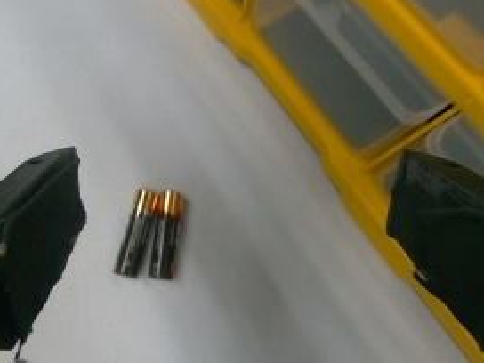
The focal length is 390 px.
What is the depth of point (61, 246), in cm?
8.4
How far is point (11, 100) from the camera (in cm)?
25.5
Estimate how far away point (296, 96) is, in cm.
24.0
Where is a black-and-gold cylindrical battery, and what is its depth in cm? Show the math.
Position in the image: (141, 216)
Endpoints: (125, 274), (150, 190)
Span in pixels = sqrt((150 - 125)^2 + (274 - 190)^2) = 88 px
Actual span: about 4.8 cm
Distance from the camera = focal length * actual span / span in pixels = 390 * 4.8 / 88 = 21.3 cm
